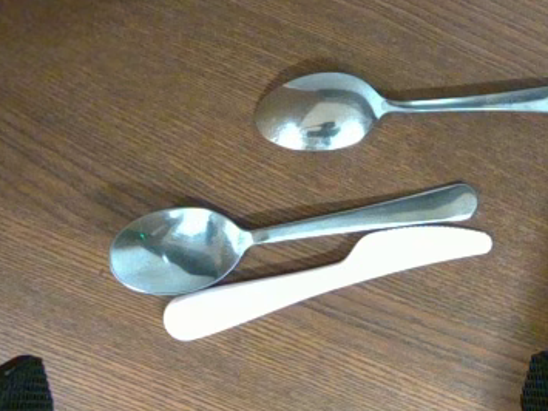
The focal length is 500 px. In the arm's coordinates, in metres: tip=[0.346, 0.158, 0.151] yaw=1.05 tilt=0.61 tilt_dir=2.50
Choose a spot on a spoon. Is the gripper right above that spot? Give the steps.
Spoon: at (317, 115)
Going straight down, the gripper lands at: (262, 318)
Offset right in the picture ≈ 0.027 m
Offset up in the picture ≈ 0.105 m
Picture right, in the arm's axes = (cos(yaw), sin(yaw)) = (cos(1.05), sin(1.05)) = (0.498, 0.867)
Picture up, in the arm's axes = (-sin(yaw), cos(yaw)) = (-0.867, 0.498)
Move = offset right × picture right + offset up × picture up = 0.027 × (0.498, 0.867) + 0.105 × (-0.867, 0.498) = (-0.078, 0.076) m
New position = tip + move = (0.346, 0.158) + (-0.078, 0.076) = (0.268, 0.234) m
Length of the move = √((-0.078)² + 0.076²) = 0.109 m
Lined up (within 0.02 m)? 0.109 ≥ 0.02, so no
